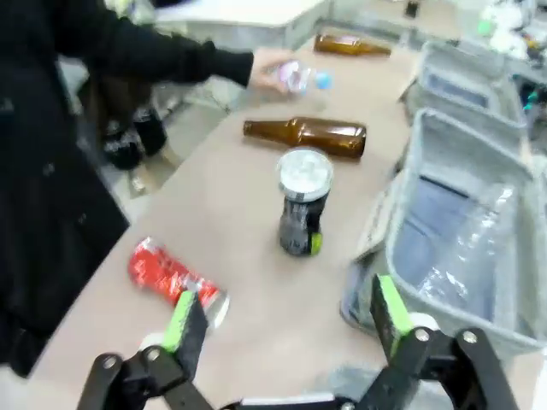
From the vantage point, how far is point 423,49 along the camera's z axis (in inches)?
22.85

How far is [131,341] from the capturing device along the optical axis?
0.310m

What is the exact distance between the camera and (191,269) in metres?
0.367

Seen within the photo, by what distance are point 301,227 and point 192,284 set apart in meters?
0.129

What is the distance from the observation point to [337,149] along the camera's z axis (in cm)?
45.1

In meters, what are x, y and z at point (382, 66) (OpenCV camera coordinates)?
(0.263, -0.349, 0.667)

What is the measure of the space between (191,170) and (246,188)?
97mm

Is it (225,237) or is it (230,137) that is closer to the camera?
(225,237)

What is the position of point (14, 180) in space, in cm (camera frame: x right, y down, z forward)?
(-30.4, -3.4, 27.0)

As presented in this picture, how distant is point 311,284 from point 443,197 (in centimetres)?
24.2

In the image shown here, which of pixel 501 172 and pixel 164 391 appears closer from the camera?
pixel 164 391

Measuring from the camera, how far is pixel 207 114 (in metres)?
2.041

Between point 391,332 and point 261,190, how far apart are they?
0.347m

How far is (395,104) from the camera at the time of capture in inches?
22.28

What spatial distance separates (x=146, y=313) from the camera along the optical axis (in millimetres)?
332

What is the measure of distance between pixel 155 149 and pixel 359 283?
4.420ft

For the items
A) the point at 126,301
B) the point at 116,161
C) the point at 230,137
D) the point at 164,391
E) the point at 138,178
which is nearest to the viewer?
the point at 164,391

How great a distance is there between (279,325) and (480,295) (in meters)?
0.254

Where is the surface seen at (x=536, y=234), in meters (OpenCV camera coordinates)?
(0.341, 0.032, 0.299)

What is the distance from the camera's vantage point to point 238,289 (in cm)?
35.0

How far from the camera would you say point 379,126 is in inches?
20.49

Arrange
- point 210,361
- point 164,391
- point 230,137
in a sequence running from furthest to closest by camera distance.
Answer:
point 230,137 > point 210,361 > point 164,391

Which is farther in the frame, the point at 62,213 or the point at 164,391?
the point at 62,213
